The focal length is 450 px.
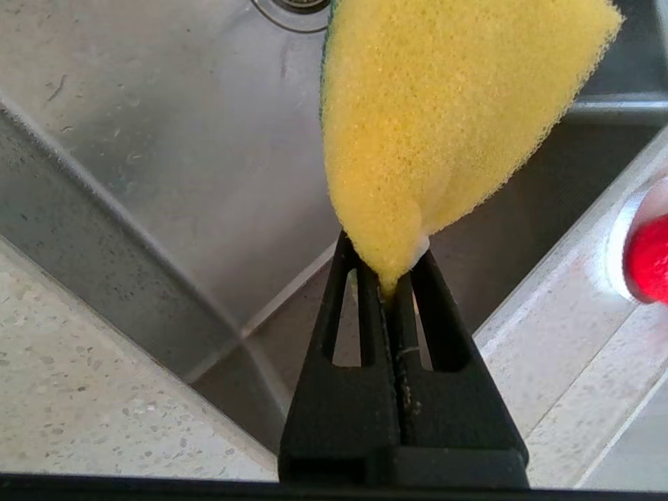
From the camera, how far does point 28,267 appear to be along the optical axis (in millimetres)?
177

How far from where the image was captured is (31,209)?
22.7 cm

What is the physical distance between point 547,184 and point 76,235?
35.2 cm

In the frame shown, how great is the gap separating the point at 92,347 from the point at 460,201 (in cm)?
16.5

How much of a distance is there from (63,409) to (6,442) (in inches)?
0.90

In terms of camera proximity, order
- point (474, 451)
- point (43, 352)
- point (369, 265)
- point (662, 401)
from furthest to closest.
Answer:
1. point (662, 401)
2. point (43, 352)
3. point (369, 265)
4. point (474, 451)

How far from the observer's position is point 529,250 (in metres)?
0.334

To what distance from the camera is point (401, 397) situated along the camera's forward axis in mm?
78

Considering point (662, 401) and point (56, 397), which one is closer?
point (56, 397)

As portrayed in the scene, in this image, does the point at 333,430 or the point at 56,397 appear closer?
the point at 333,430

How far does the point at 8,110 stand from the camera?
1.072 feet

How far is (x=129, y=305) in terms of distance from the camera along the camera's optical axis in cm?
24.4

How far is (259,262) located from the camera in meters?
0.448

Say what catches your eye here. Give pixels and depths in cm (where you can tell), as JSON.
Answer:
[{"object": "yellow sponge", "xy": [447, 104]}, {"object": "steel sink", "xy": [120, 140], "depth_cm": 36.8}]

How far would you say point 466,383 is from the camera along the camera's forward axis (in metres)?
0.079

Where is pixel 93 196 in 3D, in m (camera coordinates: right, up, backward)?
(-0.192, 0.043, -0.358)

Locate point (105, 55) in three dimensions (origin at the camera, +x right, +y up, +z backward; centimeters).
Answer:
(-18.0, 15.4, -35.3)

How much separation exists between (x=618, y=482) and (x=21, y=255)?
381 mm
